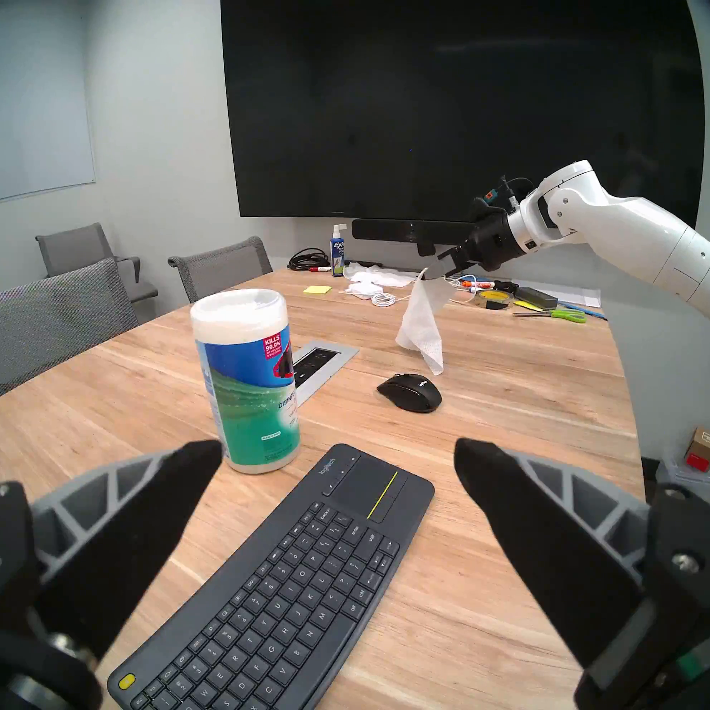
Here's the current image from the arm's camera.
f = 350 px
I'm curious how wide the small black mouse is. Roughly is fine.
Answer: From the image, the width of the small black mouse is estimated at 0.08 m.
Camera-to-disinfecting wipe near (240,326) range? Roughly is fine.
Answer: The z-distance from the camera to the disinfecting wipe near (240,326) is 0.35 m.
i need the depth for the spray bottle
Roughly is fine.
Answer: From the lens, the spray bottle is about 1.27 m away.
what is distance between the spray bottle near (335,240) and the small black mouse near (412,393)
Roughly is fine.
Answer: As the crow flies, the spray bottle near (335,240) to the small black mouse near (412,393) is 0.88 m.
